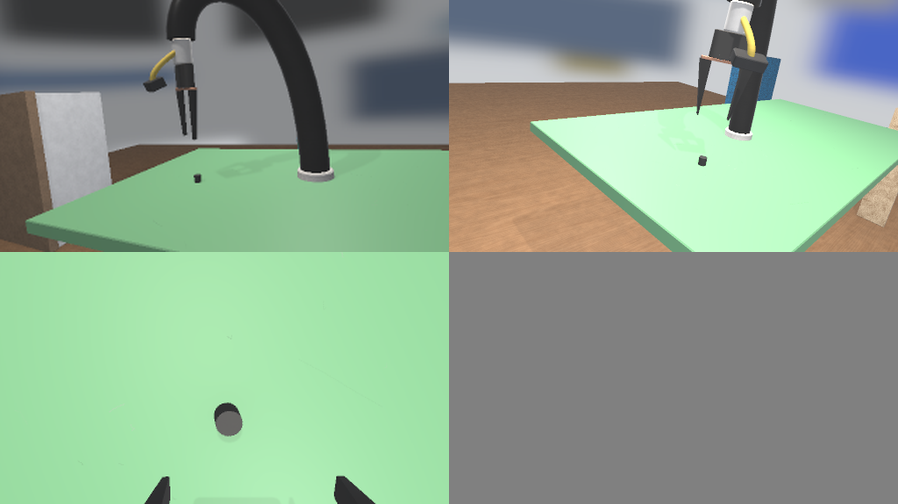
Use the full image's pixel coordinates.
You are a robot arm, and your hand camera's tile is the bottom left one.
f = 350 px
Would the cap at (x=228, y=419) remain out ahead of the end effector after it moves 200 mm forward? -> no
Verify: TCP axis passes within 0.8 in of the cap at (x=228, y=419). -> yes
